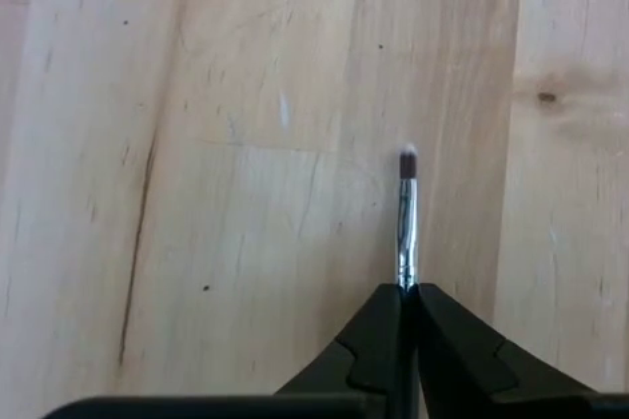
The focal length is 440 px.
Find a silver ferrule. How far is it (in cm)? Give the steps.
Position in the image: (407, 212)
Edges: (407, 179), (407, 290)
Span in the image = 290 - 179 = 111 px
True span ~ 2.8 cm
Depth = focal length * true span / span in the image = 440 * 2.8 / 111 = 11.1 cm
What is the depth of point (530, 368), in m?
0.065
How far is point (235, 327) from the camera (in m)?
0.112
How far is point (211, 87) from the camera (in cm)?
11.4
